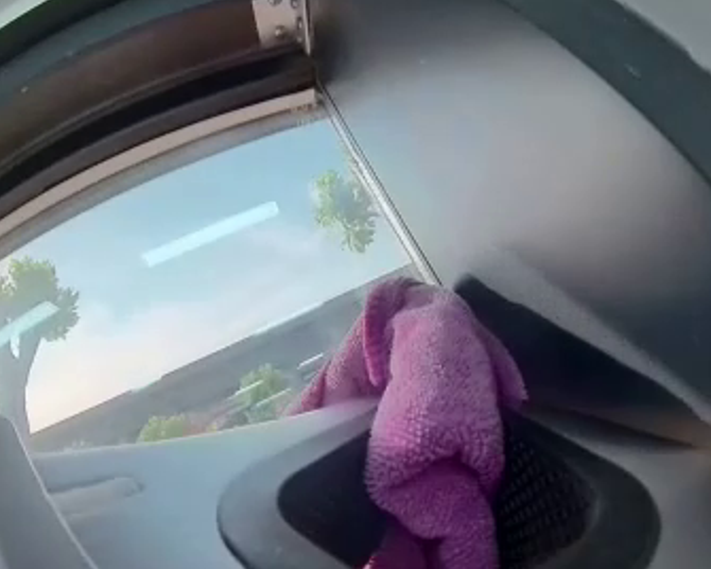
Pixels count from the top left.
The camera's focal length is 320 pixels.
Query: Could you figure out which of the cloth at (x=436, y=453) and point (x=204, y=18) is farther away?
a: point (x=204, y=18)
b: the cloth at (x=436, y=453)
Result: a: point (x=204, y=18)
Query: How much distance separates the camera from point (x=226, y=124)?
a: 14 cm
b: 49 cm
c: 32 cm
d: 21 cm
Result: d: 21 cm
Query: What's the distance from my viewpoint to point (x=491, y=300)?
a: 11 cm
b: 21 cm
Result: a: 11 cm
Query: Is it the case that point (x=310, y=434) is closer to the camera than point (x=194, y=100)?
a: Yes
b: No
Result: a: Yes
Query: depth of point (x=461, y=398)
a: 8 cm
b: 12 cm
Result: a: 8 cm
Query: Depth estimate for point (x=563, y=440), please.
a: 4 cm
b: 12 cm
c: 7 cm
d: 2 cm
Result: c: 7 cm
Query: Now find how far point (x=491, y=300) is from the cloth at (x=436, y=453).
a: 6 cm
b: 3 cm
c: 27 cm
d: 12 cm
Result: a: 6 cm
